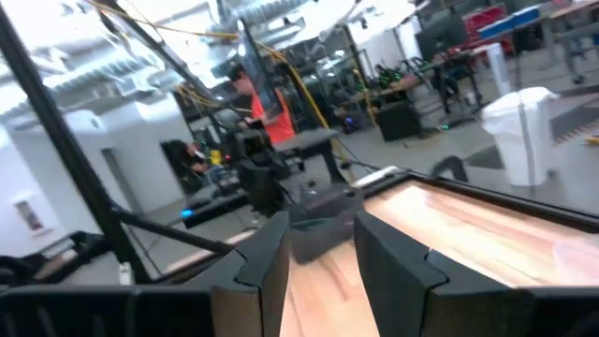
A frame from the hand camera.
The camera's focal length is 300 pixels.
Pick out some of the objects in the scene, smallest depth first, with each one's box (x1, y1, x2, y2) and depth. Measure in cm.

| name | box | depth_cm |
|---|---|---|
| black office chair | [235, 150, 291, 217] | 57.4 |
| white trash can | [483, 87, 559, 186] | 216.1 |
| black monitor | [416, 15, 469, 61] | 430.4 |
| blue box | [513, 5, 542, 26] | 481.1 |
| blue box | [495, 16, 515, 35] | 501.3 |
| blue box | [478, 23, 497, 39] | 509.3 |

